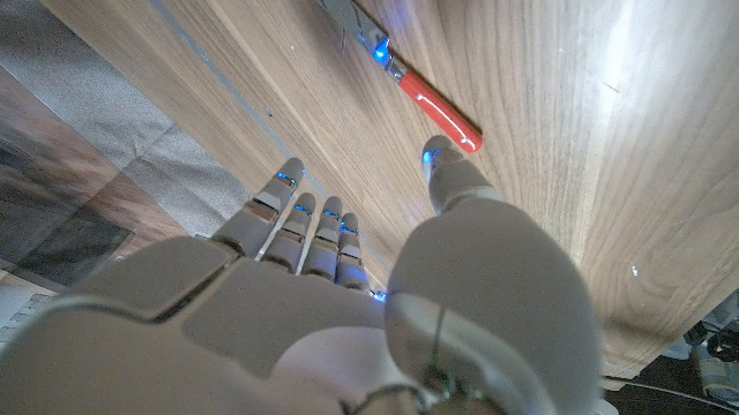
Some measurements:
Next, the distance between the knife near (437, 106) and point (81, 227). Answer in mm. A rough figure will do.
579
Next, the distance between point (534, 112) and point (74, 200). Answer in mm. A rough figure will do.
639
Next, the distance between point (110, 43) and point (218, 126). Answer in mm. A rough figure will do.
164
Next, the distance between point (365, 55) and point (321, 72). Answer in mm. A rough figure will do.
53
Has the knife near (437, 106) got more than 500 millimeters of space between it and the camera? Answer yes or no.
no
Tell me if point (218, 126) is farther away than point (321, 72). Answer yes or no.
yes
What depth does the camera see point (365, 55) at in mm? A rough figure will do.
208
